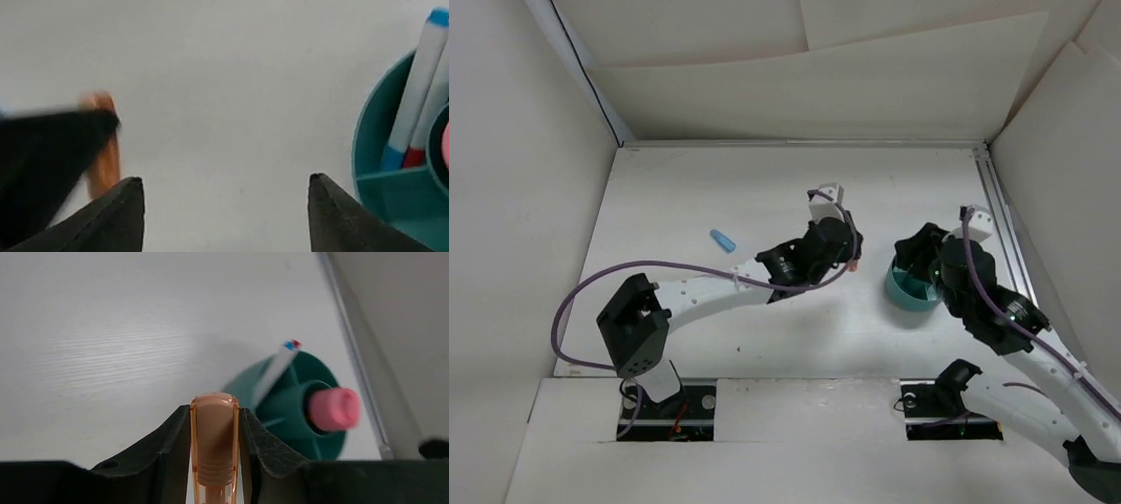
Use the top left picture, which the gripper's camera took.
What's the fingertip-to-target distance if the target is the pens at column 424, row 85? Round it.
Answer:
18 cm
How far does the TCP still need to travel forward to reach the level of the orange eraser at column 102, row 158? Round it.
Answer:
5 cm
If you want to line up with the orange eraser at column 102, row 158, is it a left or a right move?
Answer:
Left
